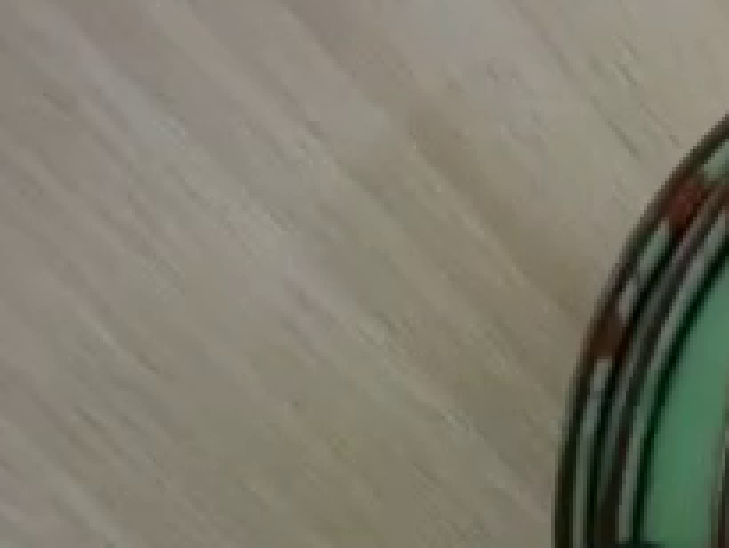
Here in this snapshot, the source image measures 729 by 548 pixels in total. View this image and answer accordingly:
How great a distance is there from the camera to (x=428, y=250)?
0.176 metres

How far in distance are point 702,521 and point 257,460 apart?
85mm

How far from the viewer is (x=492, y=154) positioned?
17.9cm

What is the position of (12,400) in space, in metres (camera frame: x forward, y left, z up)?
(0.161, 0.044, -0.017)

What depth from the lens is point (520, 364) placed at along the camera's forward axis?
0.177 meters

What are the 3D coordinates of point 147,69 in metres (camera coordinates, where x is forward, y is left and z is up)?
(0.170, 0.028, 0.027)

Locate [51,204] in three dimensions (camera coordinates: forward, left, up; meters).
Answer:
(0.166, 0.039, 0.008)

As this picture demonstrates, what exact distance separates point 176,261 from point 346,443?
3.4cm

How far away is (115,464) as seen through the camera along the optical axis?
0.163 meters

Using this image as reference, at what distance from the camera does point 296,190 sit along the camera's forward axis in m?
0.173

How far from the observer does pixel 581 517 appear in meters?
0.113

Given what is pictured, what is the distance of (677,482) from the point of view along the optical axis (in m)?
0.098

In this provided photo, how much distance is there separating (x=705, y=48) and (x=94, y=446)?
0.112m

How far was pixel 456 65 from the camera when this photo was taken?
7.06 inches

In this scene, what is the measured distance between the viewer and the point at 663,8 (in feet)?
0.615

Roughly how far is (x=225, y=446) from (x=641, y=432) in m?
0.077

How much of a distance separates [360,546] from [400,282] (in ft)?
0.127
